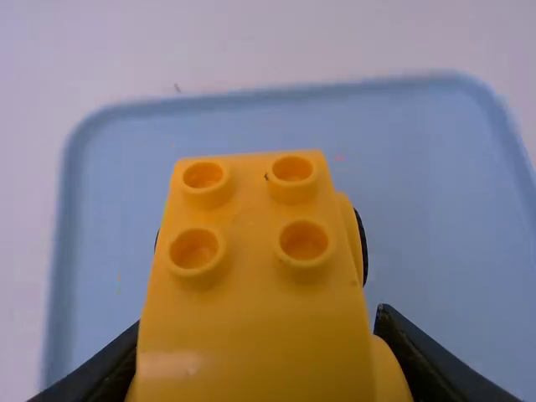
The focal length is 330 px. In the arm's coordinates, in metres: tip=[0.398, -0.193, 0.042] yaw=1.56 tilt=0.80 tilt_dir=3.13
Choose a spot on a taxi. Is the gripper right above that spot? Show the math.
Taxi: pixel (251, 327)
Going straight down, the gripper lands at: (271, 325)
Error right in the image ≈ -0.003 m
Error up in the image ≈ 0.000 m
Image right, in the arm's axes = (cos(yaw), sin(yaw)) = (cos(1.56), sin(1.56)) = (0.011, 1.000)
Image up, in the arm's axes = (-sin(yaw), cos(yaw)) = (-1.000, 0.011)
Move = error right × image right + error up × image up = -0.003 × (0.011, 1.000) + 0.000 × (-1.000, 0.011) = (0.000, -0.003) m
Target = tip + move = (0.398, -0.193) + (0.000, -0.003) = (0.398, -0.196) m
Distance to move = √(0.000² + (-0.003)²) = 0.003 m
Lined up (within 0.02 m)? 0.003 < 0.02, so yes
